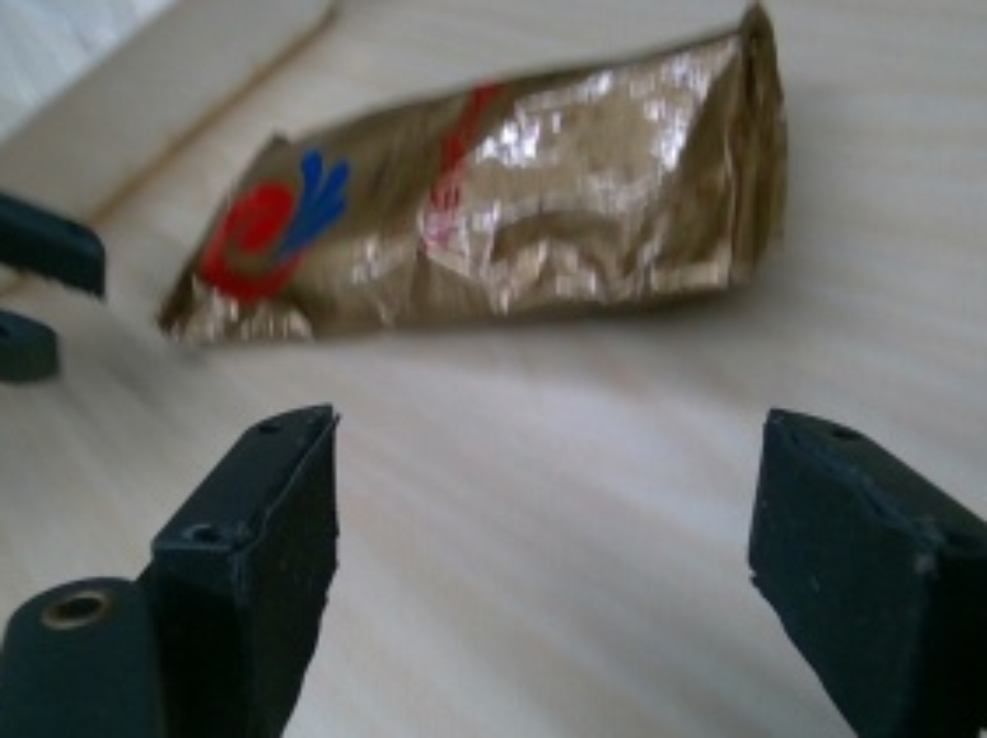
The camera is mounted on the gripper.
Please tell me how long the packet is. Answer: close to 195 mm
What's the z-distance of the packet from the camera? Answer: 196 mm.
